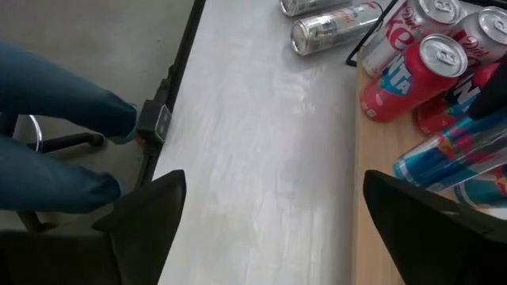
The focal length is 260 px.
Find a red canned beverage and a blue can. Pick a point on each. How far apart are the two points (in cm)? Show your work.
Red canned beverage: at (423, 71), depth: about 26.9 cm
Blue can: at (463, 151), depth: about 23.5 cm
Difference across the image: about 8.5 cm
Depth difference = 26.9 - 23.5 = 3.4 cm
Distance = sqrt(difference across the image^2 + depth difference^2) = sqrt(8.5^2 + 3.4^2) = 9.2 cm
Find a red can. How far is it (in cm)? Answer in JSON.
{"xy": [442, 111], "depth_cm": 33.4}
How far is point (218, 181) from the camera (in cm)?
36.6
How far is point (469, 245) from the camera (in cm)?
6.5
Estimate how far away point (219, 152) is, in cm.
37.9
